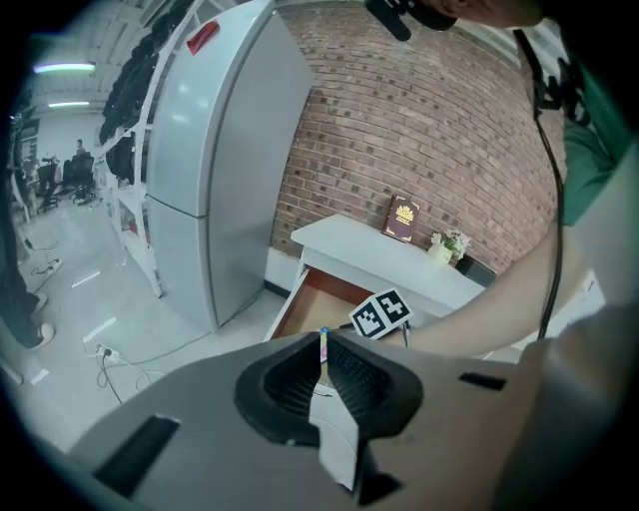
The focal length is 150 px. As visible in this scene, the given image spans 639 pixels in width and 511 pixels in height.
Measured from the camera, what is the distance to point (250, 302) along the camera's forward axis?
3.337ft

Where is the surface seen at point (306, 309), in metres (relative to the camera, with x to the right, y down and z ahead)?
(-0.049, 0.186, 0.490)

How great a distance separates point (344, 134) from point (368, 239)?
63.9 centimetres

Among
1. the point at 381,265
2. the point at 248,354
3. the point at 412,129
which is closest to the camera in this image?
the point at 248,354

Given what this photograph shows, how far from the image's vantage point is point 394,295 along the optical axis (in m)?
0.247

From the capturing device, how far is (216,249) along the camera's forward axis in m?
0.549

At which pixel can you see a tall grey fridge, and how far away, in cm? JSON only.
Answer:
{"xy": [221, 171], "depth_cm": 42.3}

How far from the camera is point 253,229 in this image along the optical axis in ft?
2.490

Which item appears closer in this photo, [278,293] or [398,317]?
[398,317]

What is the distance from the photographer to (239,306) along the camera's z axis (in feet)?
2.934

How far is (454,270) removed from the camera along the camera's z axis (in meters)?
0.630

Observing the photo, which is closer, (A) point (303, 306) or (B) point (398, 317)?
(B) point (398, 317)

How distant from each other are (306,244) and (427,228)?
796 mm

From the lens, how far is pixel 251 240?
782 millimetres

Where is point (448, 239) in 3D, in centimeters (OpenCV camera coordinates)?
(64.2, -8.0, 61.9)

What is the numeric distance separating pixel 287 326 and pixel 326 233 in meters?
0.322

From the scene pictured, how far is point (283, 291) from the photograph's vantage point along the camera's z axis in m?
1.146

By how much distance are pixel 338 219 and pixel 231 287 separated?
2.255 ft
